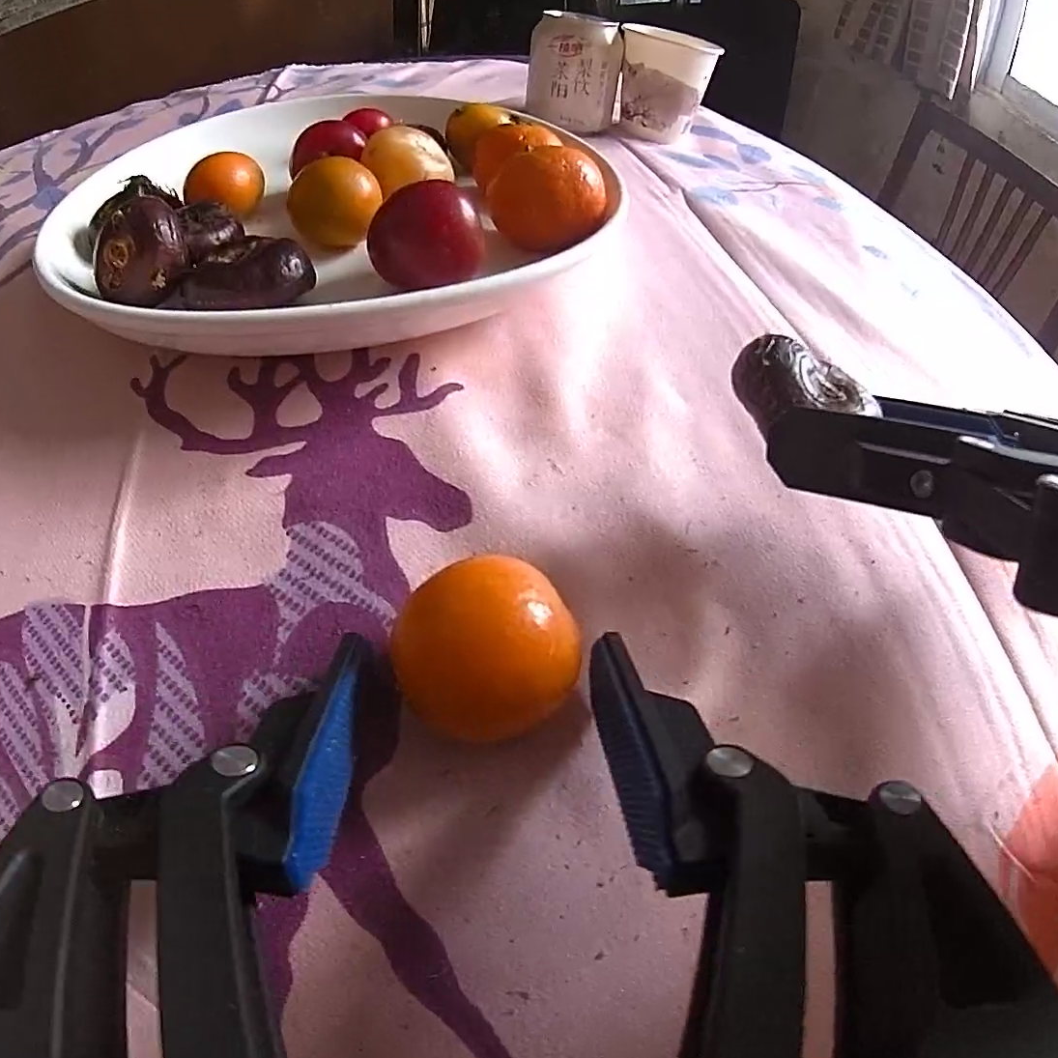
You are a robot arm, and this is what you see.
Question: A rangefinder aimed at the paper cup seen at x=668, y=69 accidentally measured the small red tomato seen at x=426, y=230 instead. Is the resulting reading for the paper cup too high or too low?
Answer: too low

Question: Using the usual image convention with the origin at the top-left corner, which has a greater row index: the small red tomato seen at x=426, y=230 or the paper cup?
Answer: the small red tomato

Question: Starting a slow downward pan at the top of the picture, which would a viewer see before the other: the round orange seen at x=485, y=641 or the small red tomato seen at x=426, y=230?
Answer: the small red tomato

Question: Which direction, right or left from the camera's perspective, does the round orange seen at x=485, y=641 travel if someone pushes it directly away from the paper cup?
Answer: left

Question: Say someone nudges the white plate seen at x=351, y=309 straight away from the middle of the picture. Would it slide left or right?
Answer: left

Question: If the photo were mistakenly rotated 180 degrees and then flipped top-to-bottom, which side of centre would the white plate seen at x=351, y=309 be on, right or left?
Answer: right

